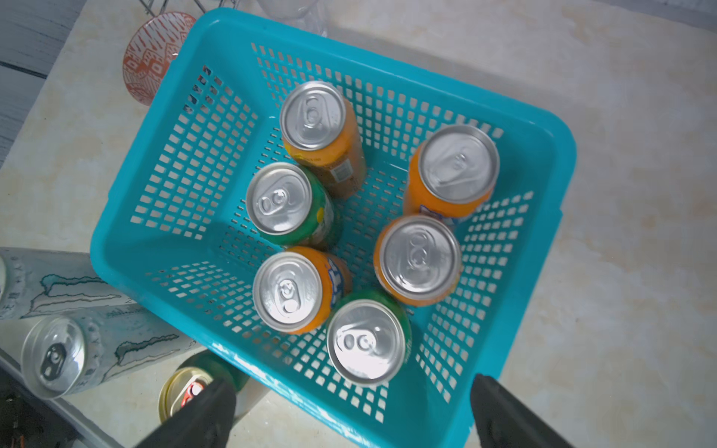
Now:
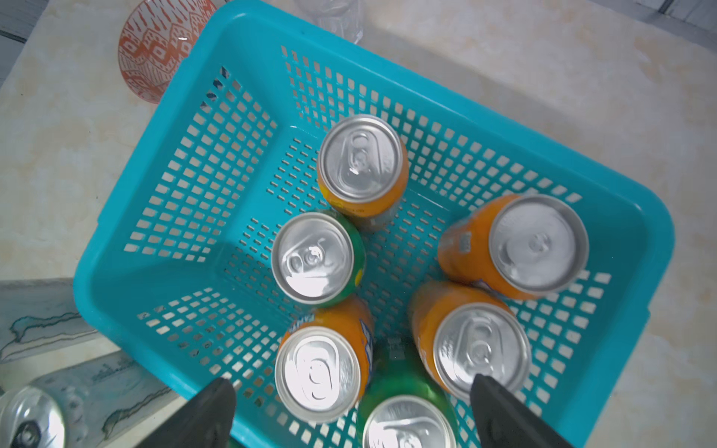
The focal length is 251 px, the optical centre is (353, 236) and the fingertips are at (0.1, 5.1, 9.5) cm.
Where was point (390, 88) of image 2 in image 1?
[338, 63]
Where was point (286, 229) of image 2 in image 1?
[258, 180]
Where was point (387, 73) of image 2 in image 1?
[334, 50]
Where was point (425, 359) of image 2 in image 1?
[377, 273]
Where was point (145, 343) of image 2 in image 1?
[153, 293]
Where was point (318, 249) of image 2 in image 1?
[283, 191]
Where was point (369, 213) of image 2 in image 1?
[325, 161]
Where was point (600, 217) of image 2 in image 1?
[522, 147]
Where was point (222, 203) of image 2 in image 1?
[213, 185]
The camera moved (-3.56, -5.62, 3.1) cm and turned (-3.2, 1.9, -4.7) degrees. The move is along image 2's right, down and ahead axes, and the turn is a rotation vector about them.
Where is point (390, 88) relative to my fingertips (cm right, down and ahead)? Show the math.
Same point in image 1: (338, 63)
Lens distortion: small, but non-square pixels can throw off triangulation
Estimated depth ~ 18.8 cm
Right of the camera ~ 2.8 cm
Down from the camera ~ -10.4 cm
Offset = (right, down, depth) - fingertips = (2.8, -10.4, 18.8) - (0.1, 5.1, 9.5) = (2.7, -15.5, 9.3) cm
Between the fingers? no
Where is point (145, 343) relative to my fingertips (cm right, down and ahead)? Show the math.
Same point in image 1: (153, 293)
Lens distortion: small
With the camera's turn undone = (153, 293) rotated by (3.2, -1.9, 4.7) degrees = (137, 263)
Disparity in y = 263 - 343 = -80 px
Pixels from centre = 263 - 236 = 27 px
Depth = (focal length * move down - pixels from centre * move ahead) / disparity = (251 * (-5.62) - 27 * 3.1) / (-80) = (-1410.62 - 83.7) / (-80) = -1494.32 / (-80) = 18.7 cm
Right of the camera ~ -15.6 cm
Down from the camera ~ 7.3 cm
Offset = (right, down, depth) - fingertips = (-15.6, 7.3, 18.7) - (0.1, 5.1, 9.5) = (-15.7, 2.2, 9.2) cm
Between the fingers? no
